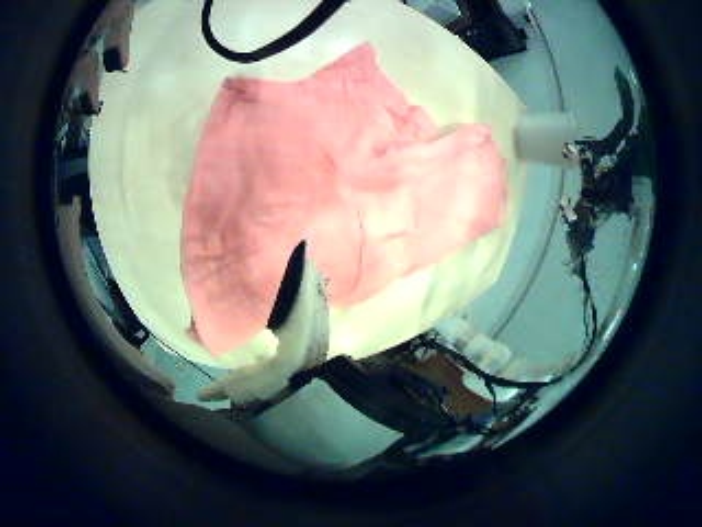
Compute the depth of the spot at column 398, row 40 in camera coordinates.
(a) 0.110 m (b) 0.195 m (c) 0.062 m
(b)

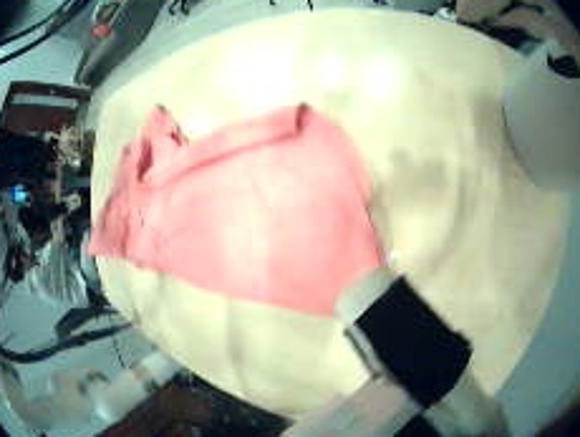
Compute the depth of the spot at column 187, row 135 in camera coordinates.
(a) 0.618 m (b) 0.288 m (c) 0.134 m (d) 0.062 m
(b)

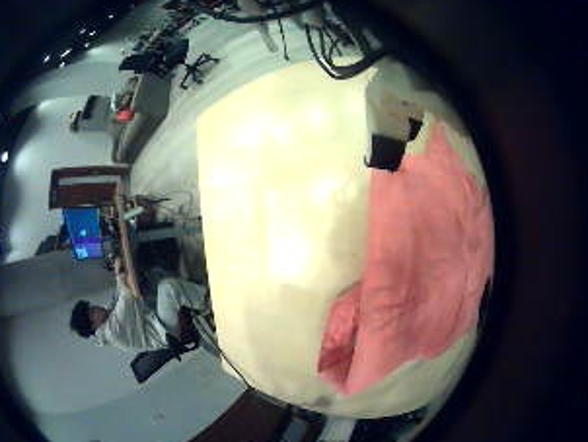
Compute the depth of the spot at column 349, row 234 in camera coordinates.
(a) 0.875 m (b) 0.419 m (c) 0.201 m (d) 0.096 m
(c)

